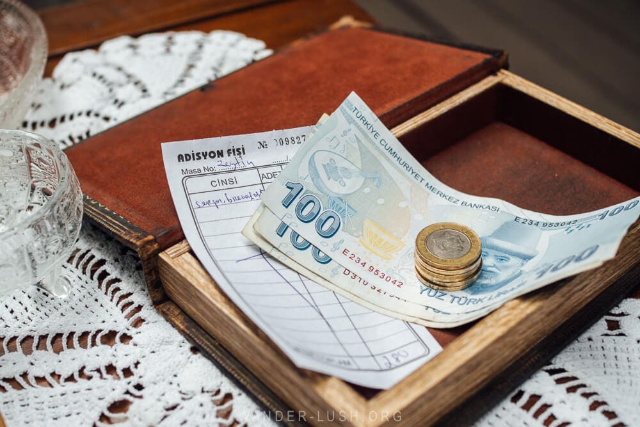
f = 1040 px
Question: Which is further off, the brown leather folder near x=262, y=107 or the surface at x=597, y=313?
Answer: The brown leather folder near x=262, y=107 is more distant.

Question: In this image, which is closer: the surface at x=439, y=127 or the surface at x=358, y=263?
Answer: Should be the surface at x=358, y=263.

Question: What depth would a depth sensor at the camera report for the white paper slip near x=271, y=284?
Answer: It's roughly 402mm from the lens.

